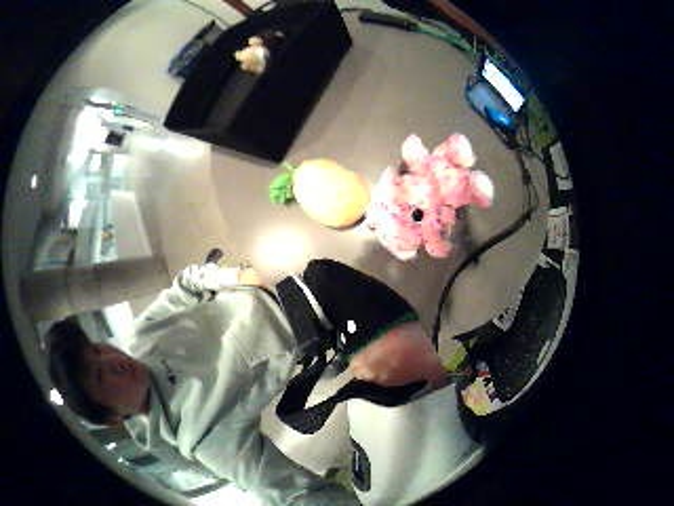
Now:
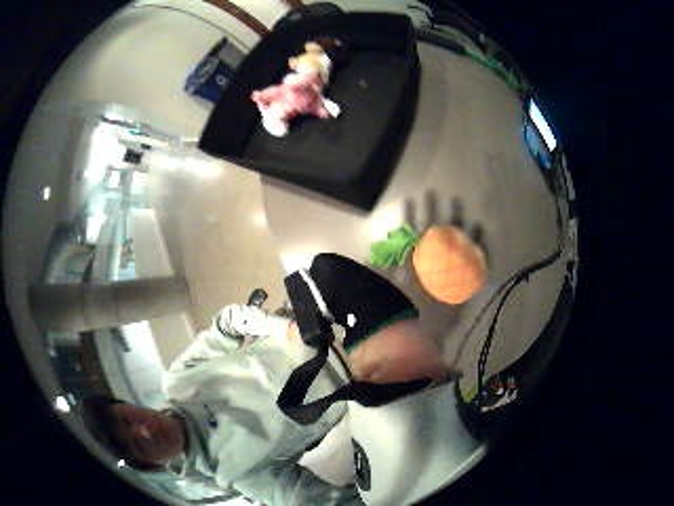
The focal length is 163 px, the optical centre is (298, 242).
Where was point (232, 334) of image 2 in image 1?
[192, 289]
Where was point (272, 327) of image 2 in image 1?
[228, 283]
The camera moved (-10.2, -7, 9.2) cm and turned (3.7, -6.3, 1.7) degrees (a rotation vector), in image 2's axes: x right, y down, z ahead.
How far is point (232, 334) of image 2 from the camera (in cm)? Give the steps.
Match in image 1: (192, 289)
Lens distortion: too large to triangulate
Estimated depth ≈ 44.1 cm
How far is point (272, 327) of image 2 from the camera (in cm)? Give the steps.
Match in image 1: (228, 283)
Lens distortion: too large to triangulate
Estimated depth ≈ 44.2 cm
